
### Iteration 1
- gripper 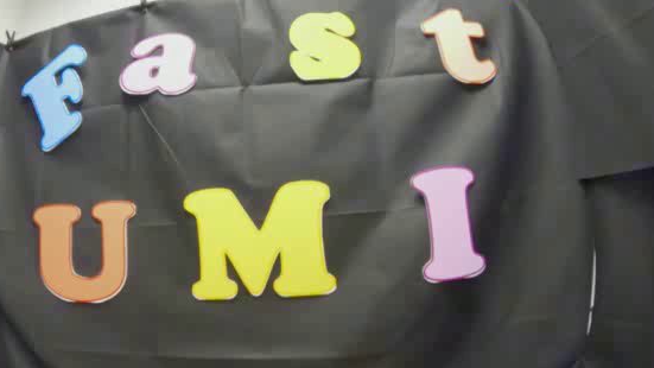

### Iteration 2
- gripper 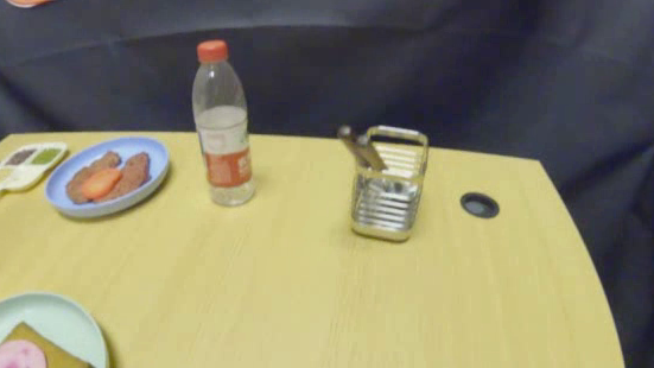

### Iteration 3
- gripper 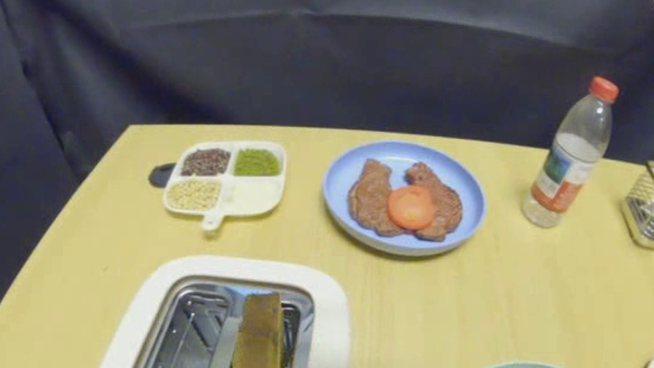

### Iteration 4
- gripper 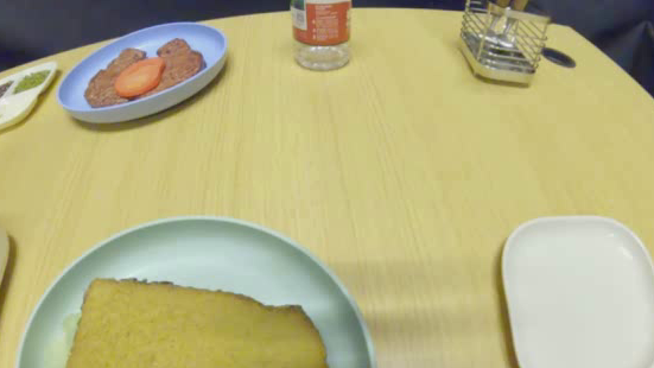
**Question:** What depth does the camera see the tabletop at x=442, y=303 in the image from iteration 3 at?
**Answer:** 37 cm

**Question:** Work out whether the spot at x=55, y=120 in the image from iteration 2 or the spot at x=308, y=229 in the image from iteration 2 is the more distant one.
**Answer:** The spot at x=55, y=120 in the image from iteration 2

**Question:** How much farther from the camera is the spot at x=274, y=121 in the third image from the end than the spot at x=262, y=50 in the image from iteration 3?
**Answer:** 11 cm

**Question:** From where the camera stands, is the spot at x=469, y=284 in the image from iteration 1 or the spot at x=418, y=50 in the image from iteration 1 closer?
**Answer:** The spot at x=469, y=284 in the image from iteration 1

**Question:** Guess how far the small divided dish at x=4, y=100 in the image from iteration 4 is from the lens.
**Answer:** 37 cm

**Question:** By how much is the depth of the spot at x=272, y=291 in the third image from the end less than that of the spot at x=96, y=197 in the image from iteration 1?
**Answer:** 54 cm

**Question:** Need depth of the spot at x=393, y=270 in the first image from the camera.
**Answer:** 87 cm

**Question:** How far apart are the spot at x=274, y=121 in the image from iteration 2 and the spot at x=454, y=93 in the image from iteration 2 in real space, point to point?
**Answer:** 36 cm

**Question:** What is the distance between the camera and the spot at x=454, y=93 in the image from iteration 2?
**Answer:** 68 cm

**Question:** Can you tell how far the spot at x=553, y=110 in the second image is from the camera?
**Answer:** 66 cm

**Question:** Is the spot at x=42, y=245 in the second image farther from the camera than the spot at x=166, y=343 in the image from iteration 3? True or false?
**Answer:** True

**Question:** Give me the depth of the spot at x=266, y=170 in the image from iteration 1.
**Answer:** 92 cm

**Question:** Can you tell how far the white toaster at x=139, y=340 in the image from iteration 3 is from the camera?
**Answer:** 17 cm

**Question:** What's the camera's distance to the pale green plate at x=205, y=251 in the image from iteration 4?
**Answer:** 22 cm

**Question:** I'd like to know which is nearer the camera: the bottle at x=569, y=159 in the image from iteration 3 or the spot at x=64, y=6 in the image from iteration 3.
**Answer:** The bottle at x=569, y=159 in the image from iteration 3

